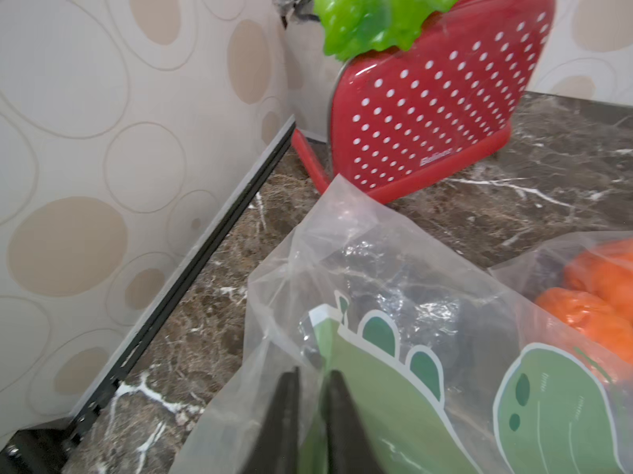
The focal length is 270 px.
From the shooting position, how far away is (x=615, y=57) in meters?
0.40

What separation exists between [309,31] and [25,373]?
1.467ft

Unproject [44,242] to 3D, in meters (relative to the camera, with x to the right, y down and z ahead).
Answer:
(-0.264, 0.005, 0.250)

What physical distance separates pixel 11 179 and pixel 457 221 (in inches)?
17.94

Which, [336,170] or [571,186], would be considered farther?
[571,186]

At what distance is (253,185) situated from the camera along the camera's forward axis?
443 millimetres

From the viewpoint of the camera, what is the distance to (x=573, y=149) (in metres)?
0.38

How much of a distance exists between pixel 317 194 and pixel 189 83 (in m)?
0.21

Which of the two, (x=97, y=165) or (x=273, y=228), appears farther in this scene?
(x=273, y=228)

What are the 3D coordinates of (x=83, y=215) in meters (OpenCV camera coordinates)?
(-0.245, -0.022, 0.272)

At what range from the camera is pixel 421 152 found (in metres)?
0.31

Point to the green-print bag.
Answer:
(406, 263)

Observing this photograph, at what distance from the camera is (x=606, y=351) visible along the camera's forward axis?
0.669ft

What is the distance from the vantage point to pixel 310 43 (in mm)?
271

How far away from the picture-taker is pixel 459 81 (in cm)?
25.8

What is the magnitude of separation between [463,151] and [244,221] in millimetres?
308

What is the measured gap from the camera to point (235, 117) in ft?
1.36

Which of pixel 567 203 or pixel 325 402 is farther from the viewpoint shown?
pixel 567 203
